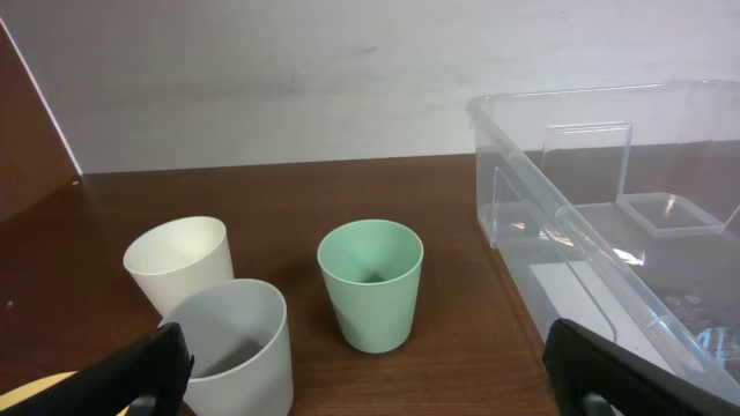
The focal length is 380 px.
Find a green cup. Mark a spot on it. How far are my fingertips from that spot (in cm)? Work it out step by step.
Where the fingertips would meet: pixel (366, 342), depth ≈ 9.5 cm
Green cup: pixel (371, 250), depth ≈ 31.4 cm
Ahead = object depth − fingertip depth = 31.4 − 9.5 = 21.9 cm
Right of the fingertips ≈ 0.2 cm
Down from the fingertips ≈ 0.0 cm
Straight-line distance = √(ahead² + right² + down²) = √(21.9² + 0.2² + 0.0²) = 21.9 cm
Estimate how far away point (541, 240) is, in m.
0.28
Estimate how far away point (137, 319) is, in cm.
34.5
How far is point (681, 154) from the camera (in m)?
0.42
